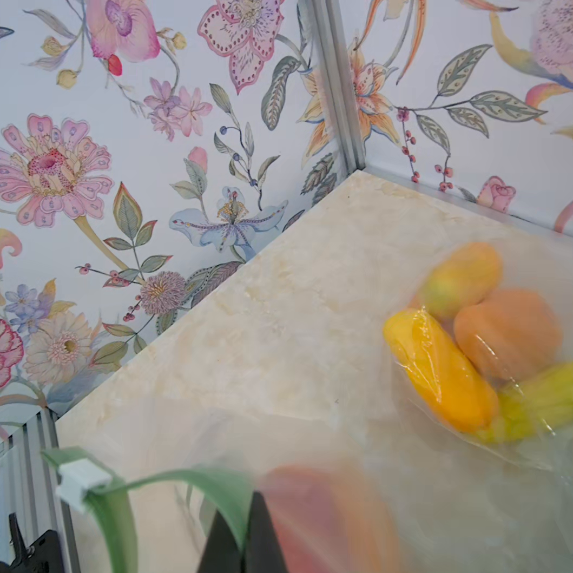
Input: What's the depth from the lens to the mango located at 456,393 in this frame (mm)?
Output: That's 288 millimetres.
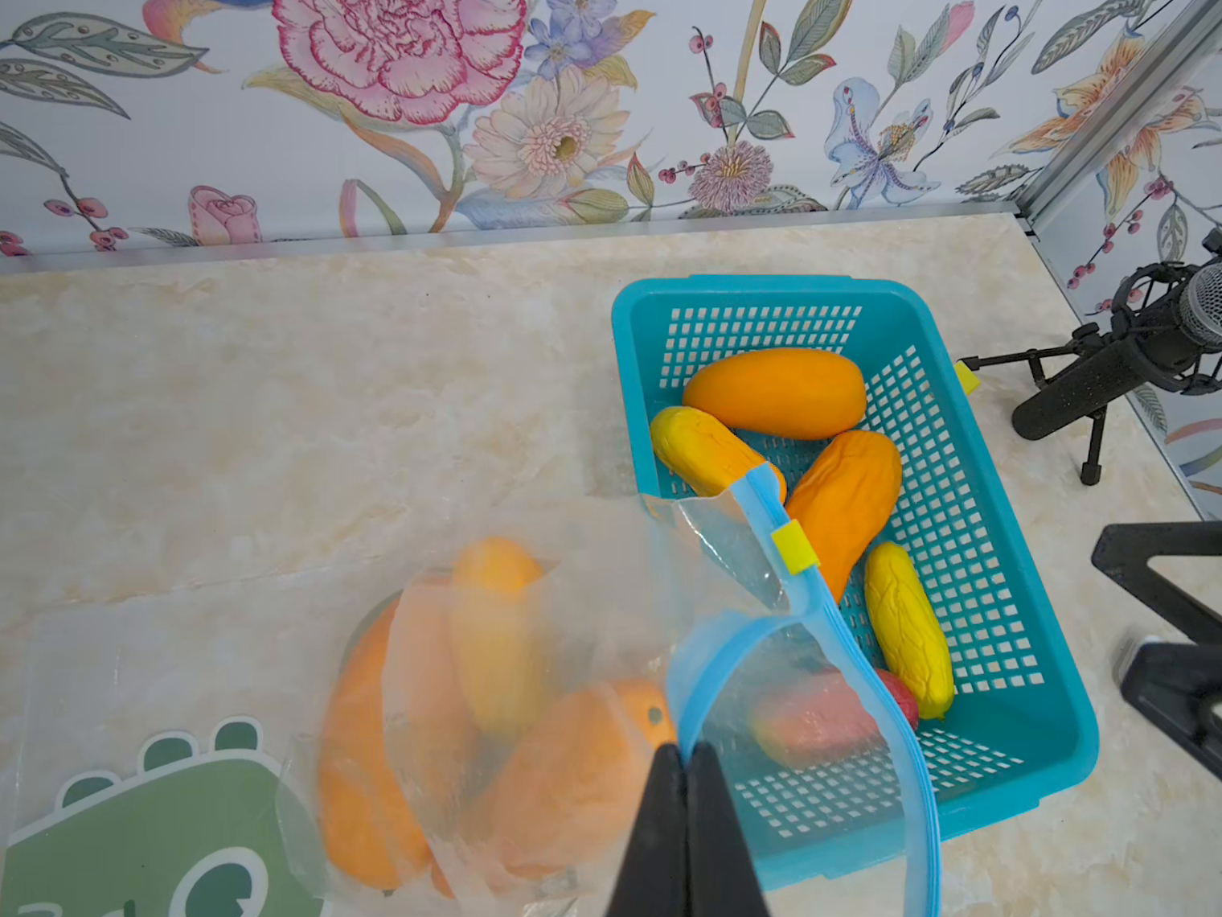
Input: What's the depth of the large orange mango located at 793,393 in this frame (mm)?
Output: That's 412 millimetres.
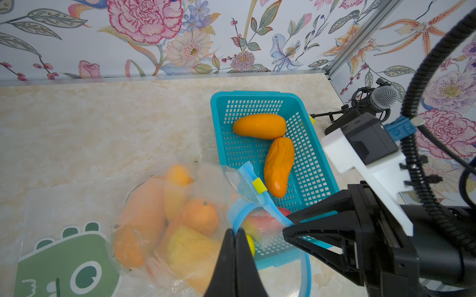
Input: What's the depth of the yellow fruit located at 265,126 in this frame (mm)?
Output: That's 439 millimetres.
